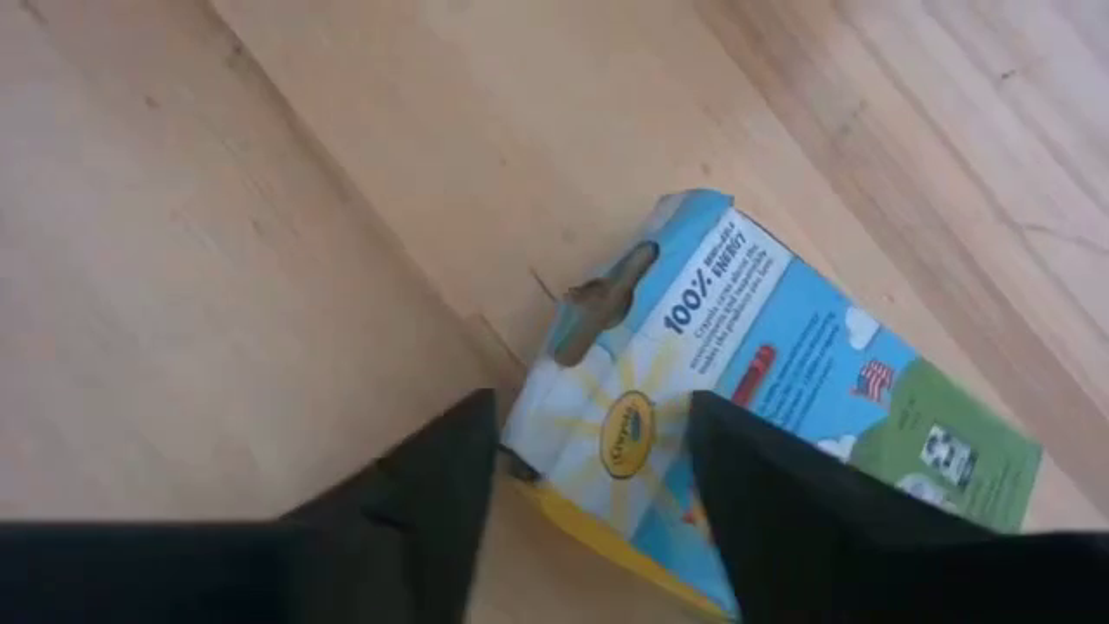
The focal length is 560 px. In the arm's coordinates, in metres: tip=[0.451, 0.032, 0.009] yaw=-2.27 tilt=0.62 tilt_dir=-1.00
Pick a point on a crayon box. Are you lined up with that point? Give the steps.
Crayon box: at (745, 371)
Going straight down, the gripper lands at: (604, 411)
Offset right in the picture ≈ 0.027 m
Offset up in the picture ≈ 0.008 m
Picture right, in the arm's axes = (cos(yaw), sin(yaw)) = (cos(-2.27), sin(-2.27)) = (-0.644, -0.765)
Picture up, in the arm's axes = (-sin(yaw), cos(yaw)) = (0.765, -0.644)
Move = offset right * picture right + offset up * picture up = 0.027 * (-0.644, -0.765) + 0.008 * (0.765, -0.644) = (-0.011, -0.026) m
Target = tip + move = (0.451, 0.032) + (-0.011, -0.026) = (0.440, 0.006) m
Length of the move = sqrt((-0.011)^2 + (-0.026)^2) = 0.028 m
Lined up (within 0.02 m)? 0.028 >= 0.02, so no
